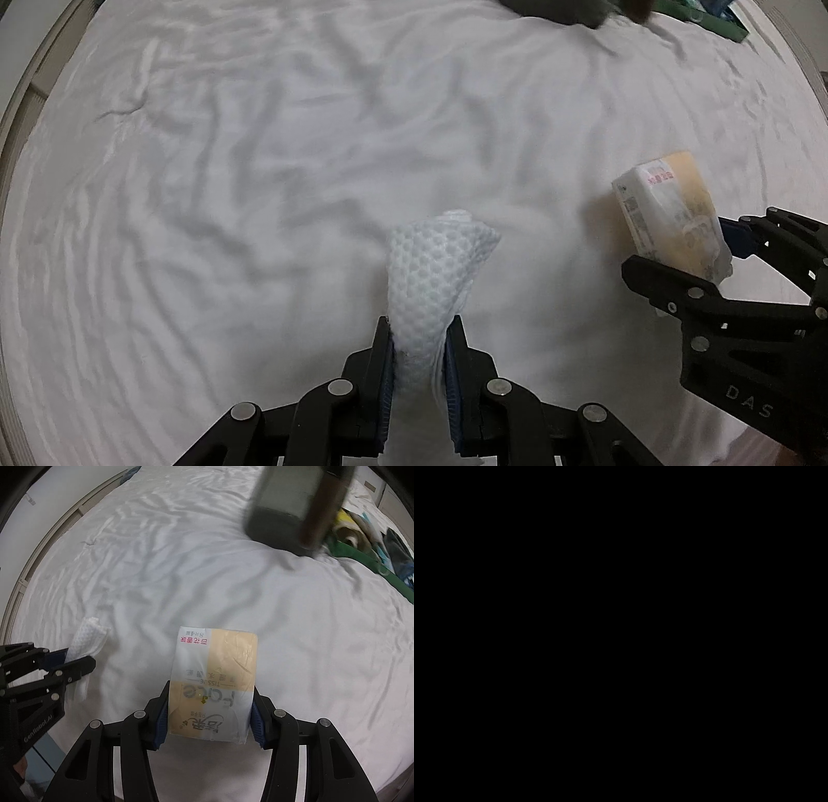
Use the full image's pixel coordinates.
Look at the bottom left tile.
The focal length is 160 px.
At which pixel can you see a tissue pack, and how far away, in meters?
(213, 680), 0.084 meters

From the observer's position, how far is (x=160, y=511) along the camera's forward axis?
0.271 metres

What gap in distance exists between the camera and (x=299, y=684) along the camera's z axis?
0.129 m

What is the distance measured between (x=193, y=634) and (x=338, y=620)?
186mm

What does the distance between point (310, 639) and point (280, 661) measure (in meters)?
0.048

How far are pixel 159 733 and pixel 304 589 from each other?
0.214 meters

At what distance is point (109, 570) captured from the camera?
19.8 cm

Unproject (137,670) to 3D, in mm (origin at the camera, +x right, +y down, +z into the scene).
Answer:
(-67, 26, 134)

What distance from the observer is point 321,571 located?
18.3cm

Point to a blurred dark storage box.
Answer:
(292, 505)

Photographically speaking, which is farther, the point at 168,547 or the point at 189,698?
the point at 168,547

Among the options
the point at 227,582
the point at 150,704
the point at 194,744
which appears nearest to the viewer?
the point at 150,704

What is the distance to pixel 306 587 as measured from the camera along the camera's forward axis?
17.4cm

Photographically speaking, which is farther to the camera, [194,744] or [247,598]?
[247,598]

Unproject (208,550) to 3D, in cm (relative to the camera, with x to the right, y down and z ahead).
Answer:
(-0.2, -13.6, 20.6)

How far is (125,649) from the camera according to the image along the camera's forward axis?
141mm

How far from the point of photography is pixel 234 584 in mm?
177

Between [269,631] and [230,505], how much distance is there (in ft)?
0.993

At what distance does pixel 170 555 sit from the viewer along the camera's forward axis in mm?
200
